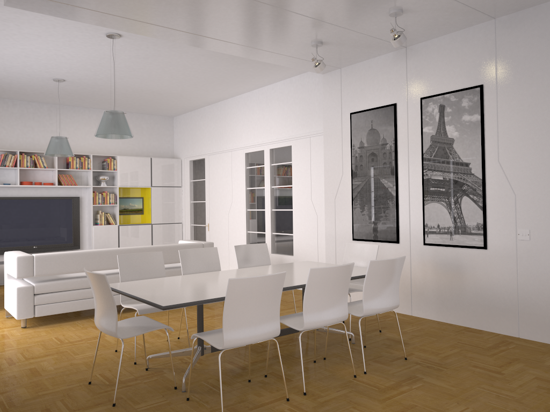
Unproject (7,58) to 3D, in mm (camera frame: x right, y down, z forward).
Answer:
(-3752, -1926, 6674)

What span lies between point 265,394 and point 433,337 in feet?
7.26

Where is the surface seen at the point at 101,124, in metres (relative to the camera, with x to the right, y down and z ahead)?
(-2.05, -0.85, 5.64)

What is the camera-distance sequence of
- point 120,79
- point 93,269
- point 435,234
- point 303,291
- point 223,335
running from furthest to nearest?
point 120,79 → point 93,269 → point 435,234 → point 303,291 → point 223,335

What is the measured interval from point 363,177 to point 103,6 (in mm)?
3752

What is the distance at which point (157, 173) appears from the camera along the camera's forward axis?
10.6 meters

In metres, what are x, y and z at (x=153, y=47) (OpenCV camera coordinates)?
(-1.61, -1.97, 6.30)

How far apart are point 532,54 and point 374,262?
2.75 metres

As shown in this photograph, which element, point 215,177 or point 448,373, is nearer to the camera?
point 448,373

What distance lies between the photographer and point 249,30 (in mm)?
5249

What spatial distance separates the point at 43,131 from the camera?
9.53 m

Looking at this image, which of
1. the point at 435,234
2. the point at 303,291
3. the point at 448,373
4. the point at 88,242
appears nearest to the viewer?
the point at 448,373

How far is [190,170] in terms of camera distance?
10.7 meters

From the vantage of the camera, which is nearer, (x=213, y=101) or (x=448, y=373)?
(x=448, y=373)

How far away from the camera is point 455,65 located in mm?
5394

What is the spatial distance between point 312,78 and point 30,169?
575 cm

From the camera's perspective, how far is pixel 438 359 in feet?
13.9

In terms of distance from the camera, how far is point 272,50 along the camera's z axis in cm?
594

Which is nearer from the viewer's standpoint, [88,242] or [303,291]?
[303,291]

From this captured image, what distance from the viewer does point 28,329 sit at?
550 cm

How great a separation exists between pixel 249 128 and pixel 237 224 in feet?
6.08

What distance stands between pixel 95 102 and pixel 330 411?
27.0 ft

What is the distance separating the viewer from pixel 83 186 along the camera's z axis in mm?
9624
